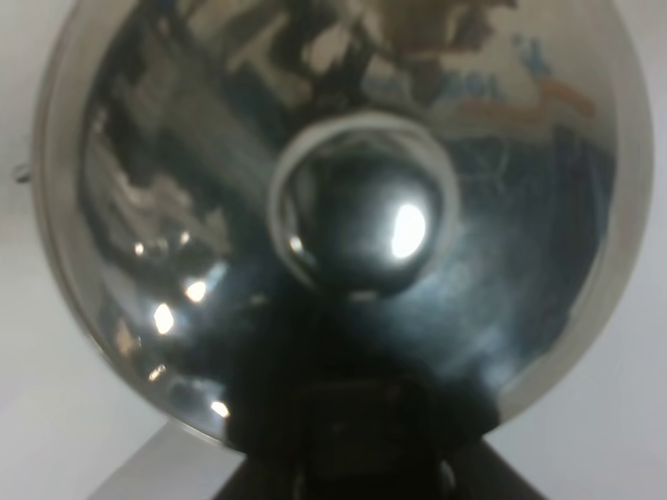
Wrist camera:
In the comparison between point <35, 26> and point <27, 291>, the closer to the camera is point <35, 26>.
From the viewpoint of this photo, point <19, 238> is 8.9 in away.
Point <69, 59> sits 6.5 in from the camera.
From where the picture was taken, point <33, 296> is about 10.1 in away.
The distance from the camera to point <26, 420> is 12.2 in.
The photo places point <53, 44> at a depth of 6.9 in.
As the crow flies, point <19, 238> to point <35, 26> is 3.4 in.
